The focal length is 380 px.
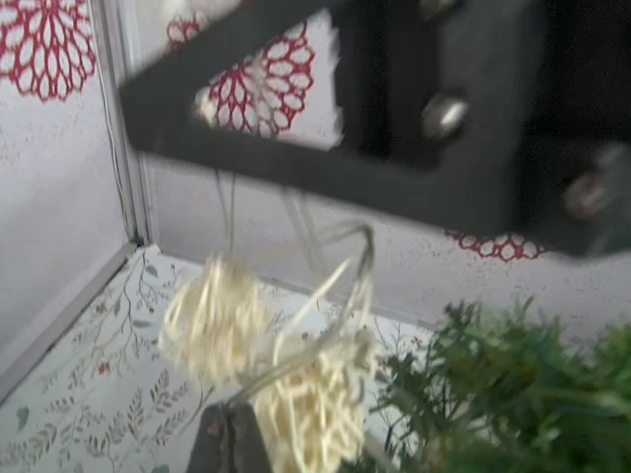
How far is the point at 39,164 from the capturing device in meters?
0.373

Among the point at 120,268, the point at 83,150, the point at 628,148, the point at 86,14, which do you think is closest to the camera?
the point at 628,148

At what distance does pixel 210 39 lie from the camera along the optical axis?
7.1 cm

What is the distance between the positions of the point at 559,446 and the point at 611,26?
117 millimetres

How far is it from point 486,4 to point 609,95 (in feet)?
0.085

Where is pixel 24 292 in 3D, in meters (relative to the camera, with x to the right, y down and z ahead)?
(-0.337, 0.062, 0.395)

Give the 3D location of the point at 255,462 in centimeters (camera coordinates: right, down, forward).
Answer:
(-1.2, 4.0, 7.5)

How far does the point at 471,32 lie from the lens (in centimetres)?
6.7

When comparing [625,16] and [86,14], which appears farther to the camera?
[86,14]

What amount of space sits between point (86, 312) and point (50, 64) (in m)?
0.296

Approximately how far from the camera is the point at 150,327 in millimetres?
471

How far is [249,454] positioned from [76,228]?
0.477 meters

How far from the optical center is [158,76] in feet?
0.240

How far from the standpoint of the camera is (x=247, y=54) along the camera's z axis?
0.071 m

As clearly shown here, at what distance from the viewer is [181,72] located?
73 mm

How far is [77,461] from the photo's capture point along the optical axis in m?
0.344

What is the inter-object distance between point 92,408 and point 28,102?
31.1 cm

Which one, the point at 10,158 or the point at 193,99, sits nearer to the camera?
the point at 193,99

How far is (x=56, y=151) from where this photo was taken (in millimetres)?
390

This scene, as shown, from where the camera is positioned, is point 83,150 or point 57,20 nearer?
point 57,20

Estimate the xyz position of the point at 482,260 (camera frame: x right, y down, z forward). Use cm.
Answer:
(20.9, 2.6, 55.9)

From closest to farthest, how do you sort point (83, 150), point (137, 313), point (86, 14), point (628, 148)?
point (628, 148)
point (86, 14)
point (83, 150)
point (137, 313)
